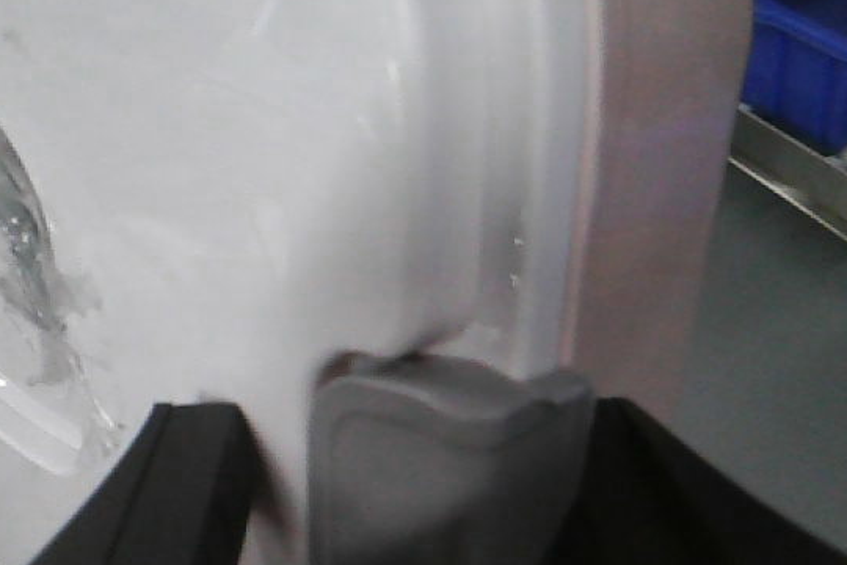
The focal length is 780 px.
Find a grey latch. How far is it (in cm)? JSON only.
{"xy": [438, 506], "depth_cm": 8.5}
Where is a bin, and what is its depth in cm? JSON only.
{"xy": [195, 127], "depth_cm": 9.9}
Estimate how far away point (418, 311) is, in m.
0.093
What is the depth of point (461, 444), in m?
0.081
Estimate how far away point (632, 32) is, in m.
0.085
